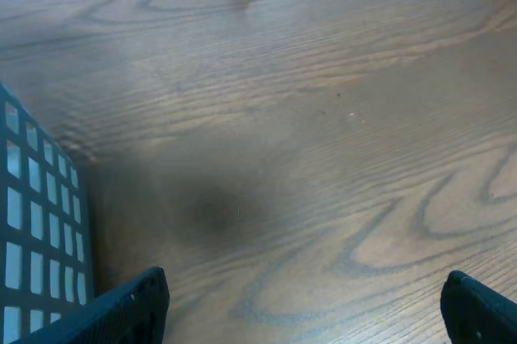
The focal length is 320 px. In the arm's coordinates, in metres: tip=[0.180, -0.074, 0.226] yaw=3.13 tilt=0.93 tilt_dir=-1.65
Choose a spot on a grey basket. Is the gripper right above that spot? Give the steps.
Grey basket: pixel (43, 281)
Where the gripper would land: (283, 320)
Gap right in the image ≈ -0.157 m
Gap up in the image ≈ 0.016 m
Image right, in the arm's axes = (cos(yaw), sin(yaw)) = (cos(3.13), sin(3.13)) = (-1.000, 0.012)
Image up, in the arm's axes = (-sin(yaw), cos(yaw)) = (-0.012, -1.000)
Move = gap right × image right + gap up × image up = -0.157 × (-1.000, 0.012) + 0.016 × (-0.012, -1.000) = (0.157, -0.018) m
Goal = tip + move = (0.180, -0.074) + (0.157, -0.018) = (0.337, -0.092) m
Length of the move = √(0.157² + (-0.018)²) = 0.158 m
Lined up (within 0.02 m)? 0.158 ≥ 0.02, so no
